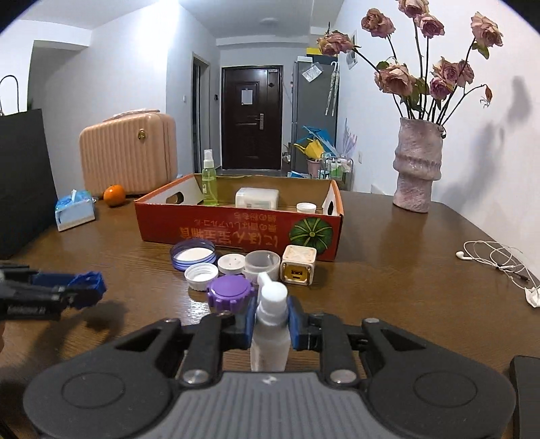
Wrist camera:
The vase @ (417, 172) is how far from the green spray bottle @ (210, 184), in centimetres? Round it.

My estimate is 49 cm.

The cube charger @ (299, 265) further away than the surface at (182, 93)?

no

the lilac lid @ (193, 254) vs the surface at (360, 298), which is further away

The lilac lid @ (193, 254) is more distant.

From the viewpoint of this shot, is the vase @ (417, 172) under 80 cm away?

yes

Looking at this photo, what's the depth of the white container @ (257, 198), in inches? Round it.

20 in from the camera.

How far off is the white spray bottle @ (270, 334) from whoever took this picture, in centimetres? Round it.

The white spray bottle @ (270, 334) sits about 12 cm away.

